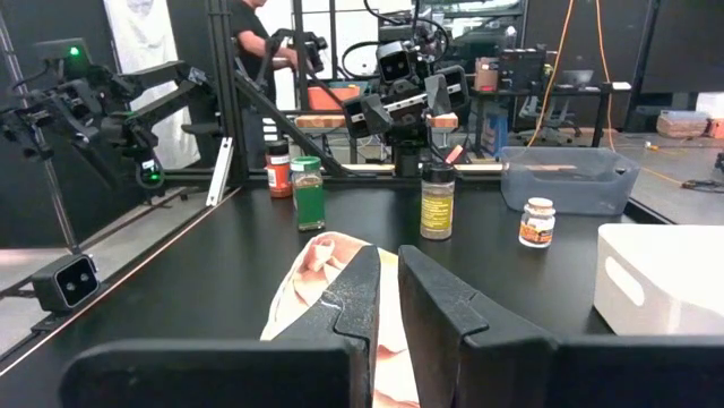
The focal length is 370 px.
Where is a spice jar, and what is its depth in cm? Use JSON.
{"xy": [438, 173], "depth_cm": 50.3}
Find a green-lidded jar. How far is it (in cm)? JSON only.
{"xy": [308, 163], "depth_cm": 54.2}
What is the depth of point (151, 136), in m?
0.75
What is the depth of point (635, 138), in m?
4.43
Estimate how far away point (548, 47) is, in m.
3.84
